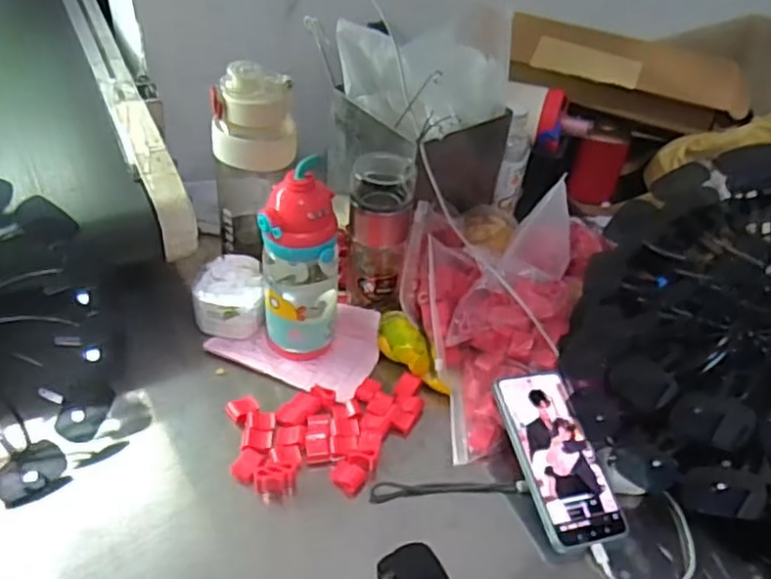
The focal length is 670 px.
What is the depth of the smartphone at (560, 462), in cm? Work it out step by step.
Opposite edges: (524, 376), (592, 545)
Real size across the view ≈ 16.6 cm
Size in the image = sqrt((592 - 524)^2 + (545 - 376)^2) = 182 px
Distance = focal length * real size / size in the image = 670 * 16.6 / 182 = 61.1 cm
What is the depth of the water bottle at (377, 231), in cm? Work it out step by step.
Opposite edges: (385, 152), (370, 308)
Real size across the view ≈ 16.7 cm
Size in the image = sqrt((385 - 370)^2 + (308 - 152)^2) = 157 px
Distance = focal length * real size / size in the image = 670 * 16.7 / 157 = 71.3 cm
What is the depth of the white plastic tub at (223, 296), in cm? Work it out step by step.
Opposite edges: (227, 254), (227, 338)
Real size across the view ≈ 9.4 cm
Size in the image = 338 - 254 = 84 px
Distance = focal length * real size / size in the image = 670 * 9.4 / 84 = 75.0 cm
